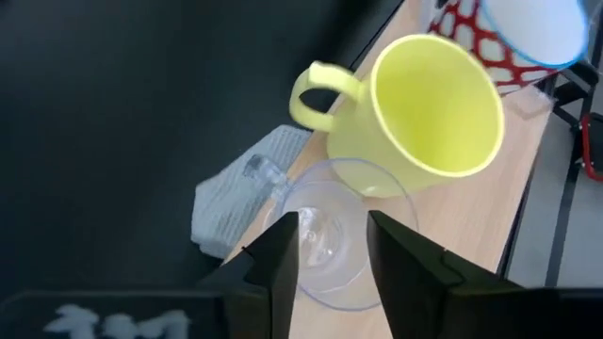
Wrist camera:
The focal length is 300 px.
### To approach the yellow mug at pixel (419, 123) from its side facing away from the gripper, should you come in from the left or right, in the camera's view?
right

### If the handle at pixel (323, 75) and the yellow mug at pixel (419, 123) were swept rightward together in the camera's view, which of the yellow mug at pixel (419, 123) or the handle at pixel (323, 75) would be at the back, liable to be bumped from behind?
the handle

